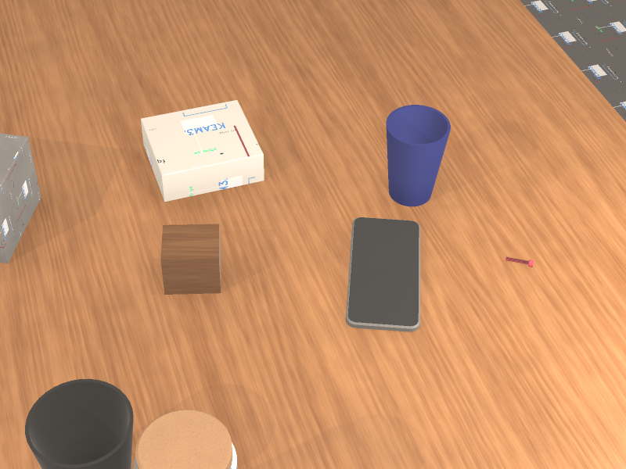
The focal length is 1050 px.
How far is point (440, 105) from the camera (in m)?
1.293
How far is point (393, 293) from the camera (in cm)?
106.2
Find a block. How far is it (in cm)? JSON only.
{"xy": [191, 259], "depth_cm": 102.9}
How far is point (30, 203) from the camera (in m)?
1.130
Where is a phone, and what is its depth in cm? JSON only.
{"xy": [384, 275], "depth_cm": 107.9}
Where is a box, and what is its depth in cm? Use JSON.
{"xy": [202, 150], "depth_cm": 116.1}
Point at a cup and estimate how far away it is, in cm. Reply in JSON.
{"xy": [412, 158], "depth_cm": 110.4}
